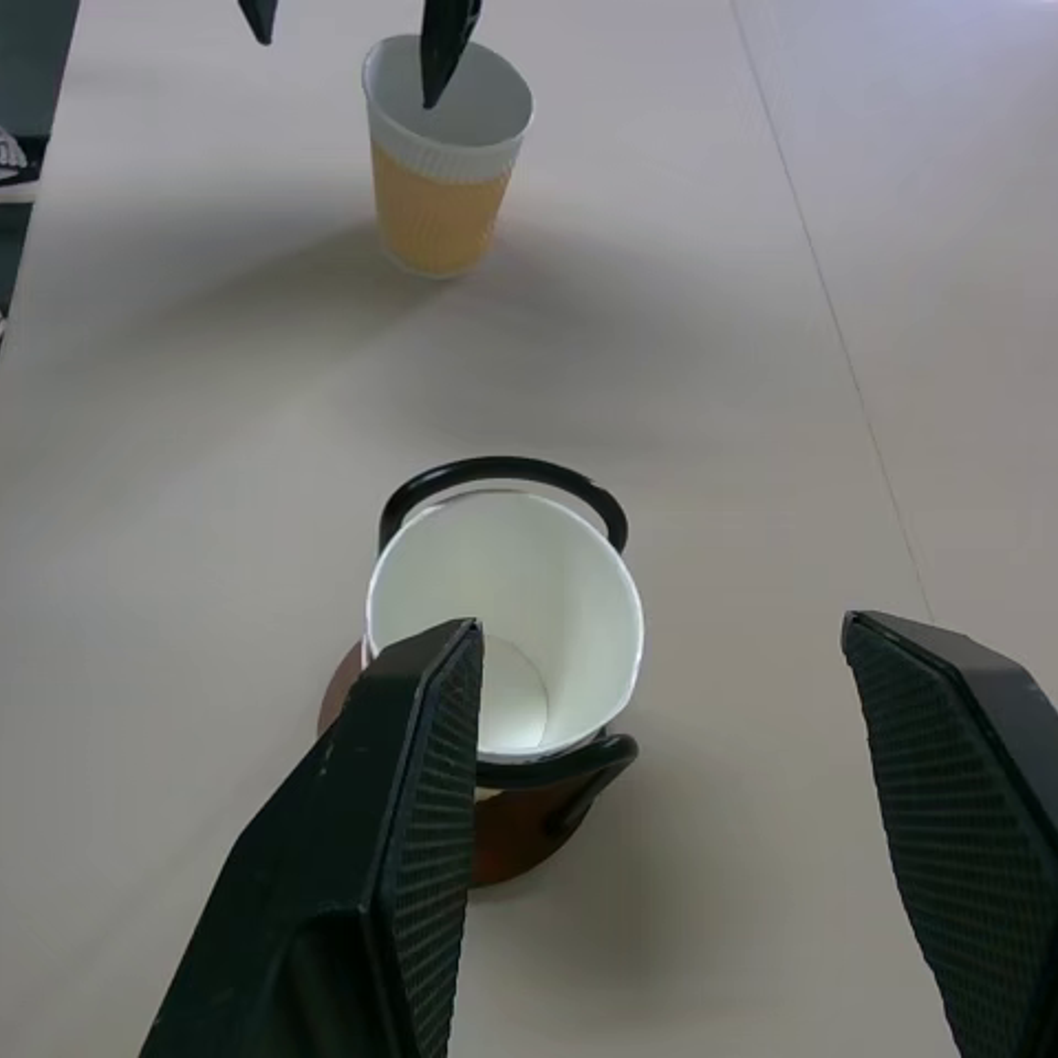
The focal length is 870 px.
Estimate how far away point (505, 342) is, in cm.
40.4
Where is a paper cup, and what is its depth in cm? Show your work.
Location: (441, 164)
Opposite edges: (373, 161), (518, 146)
Apparent size = √((518 - 373)² + (161 - 146)²) = 146 px
Physical size ≈ 6.0 cm
Depth = focal length · physical size / apparent size = 870 · 6.0 / 146 = 35.8 cm
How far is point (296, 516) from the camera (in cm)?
34.0
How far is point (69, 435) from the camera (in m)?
0.334
